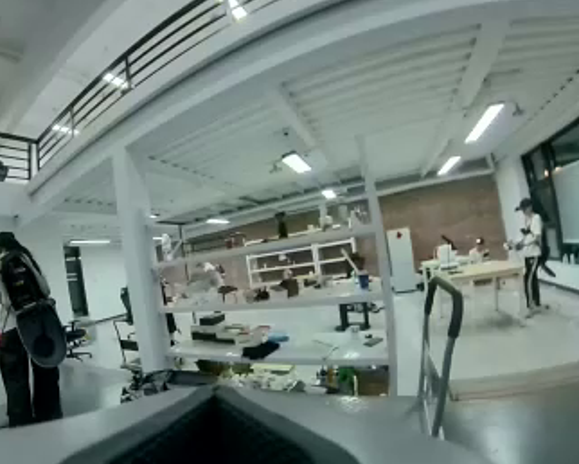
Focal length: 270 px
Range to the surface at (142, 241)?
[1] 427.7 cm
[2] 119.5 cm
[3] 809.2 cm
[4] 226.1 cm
4

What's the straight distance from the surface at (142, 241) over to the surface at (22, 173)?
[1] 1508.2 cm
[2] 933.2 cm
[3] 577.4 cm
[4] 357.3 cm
4

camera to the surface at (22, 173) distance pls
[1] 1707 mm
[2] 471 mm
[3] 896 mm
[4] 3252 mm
4

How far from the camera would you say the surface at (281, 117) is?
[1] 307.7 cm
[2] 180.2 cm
1

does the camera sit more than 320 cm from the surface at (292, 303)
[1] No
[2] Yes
1

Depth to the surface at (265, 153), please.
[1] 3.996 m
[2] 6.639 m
1

